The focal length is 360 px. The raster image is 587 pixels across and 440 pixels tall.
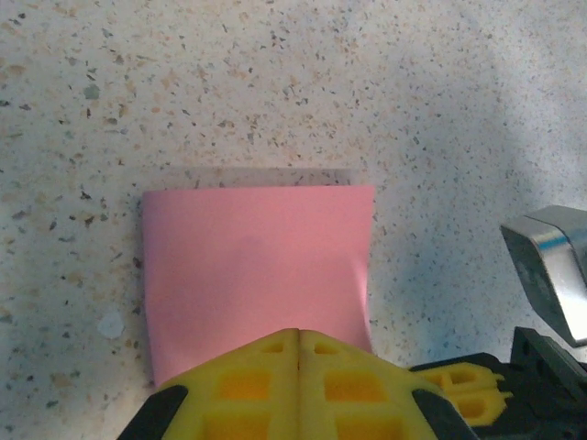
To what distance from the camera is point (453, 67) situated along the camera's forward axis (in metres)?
0.219

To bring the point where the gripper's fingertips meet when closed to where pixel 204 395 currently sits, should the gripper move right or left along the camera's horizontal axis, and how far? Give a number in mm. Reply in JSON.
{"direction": "left", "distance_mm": 17}

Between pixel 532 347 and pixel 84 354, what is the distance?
176 mm

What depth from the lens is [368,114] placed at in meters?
0.175

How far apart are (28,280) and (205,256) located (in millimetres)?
51

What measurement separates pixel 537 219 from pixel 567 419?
67 millimetres

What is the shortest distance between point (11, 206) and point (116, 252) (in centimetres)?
2.9

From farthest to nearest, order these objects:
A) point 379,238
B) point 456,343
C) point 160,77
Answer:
point 456,343
point 379,238
point 160,77

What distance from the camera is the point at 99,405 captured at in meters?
0.105

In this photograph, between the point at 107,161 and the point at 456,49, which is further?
the point at 456,49

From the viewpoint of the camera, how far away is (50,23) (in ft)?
0.341

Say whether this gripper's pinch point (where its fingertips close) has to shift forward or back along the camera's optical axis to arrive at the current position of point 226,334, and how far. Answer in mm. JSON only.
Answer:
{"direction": "forward", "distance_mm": 33}

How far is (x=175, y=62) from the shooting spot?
12.4 cm

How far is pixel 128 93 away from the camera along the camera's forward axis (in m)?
0.115

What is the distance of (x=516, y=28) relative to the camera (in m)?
0.270

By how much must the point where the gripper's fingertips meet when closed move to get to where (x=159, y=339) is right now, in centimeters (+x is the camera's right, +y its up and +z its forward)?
(-4.4, -0.4, 2.1)

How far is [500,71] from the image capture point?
0.252 meters

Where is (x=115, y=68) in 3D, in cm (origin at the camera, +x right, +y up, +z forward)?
(-5.7, 4.8, 11.3)

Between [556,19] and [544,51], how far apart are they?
0.151 ft

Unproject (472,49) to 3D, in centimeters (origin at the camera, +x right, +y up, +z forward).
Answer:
(11.8, 11.2, 23.3)

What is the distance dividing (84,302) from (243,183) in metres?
0.065

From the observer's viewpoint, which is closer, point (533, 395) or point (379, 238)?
point (533, 395)

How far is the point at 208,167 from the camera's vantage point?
128mm

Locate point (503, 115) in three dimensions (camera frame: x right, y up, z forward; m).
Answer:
(0.148, 0.074, 0.249)

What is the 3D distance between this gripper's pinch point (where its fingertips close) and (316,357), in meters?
0.020

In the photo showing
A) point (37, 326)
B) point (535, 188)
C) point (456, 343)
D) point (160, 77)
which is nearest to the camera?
point (37, 326)

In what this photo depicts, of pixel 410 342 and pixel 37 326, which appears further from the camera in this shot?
pixel 410 342
